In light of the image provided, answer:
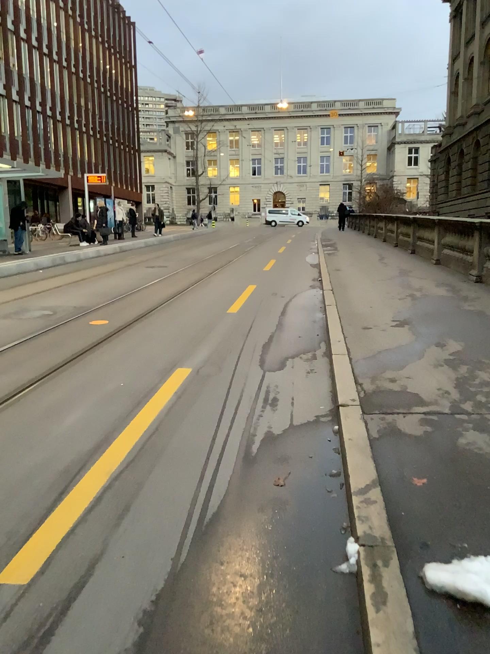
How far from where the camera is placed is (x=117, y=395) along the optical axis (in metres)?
4.46

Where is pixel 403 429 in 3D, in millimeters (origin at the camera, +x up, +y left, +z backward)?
(-688, -1003, -3422)

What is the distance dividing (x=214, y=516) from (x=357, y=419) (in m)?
1.38

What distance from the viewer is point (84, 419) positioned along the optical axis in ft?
13.0

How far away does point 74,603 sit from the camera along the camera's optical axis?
2088 millimetres

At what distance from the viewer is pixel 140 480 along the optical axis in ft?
9.96

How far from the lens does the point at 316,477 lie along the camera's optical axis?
9.90 feet

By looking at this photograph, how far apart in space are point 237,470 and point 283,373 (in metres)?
1.84

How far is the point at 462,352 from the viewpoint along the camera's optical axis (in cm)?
494

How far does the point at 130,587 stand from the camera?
7.12 feet

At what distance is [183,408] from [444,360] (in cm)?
232

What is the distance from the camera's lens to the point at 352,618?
1.98m

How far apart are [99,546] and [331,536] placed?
105cm

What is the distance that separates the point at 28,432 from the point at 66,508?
1211 mm

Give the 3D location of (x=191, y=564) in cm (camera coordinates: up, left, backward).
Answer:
(-104, 22, -231)

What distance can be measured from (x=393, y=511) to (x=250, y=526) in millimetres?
672

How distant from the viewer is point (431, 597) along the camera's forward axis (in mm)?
1957

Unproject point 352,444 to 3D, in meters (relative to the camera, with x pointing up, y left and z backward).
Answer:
(-0.76, -0.66, -3.31)
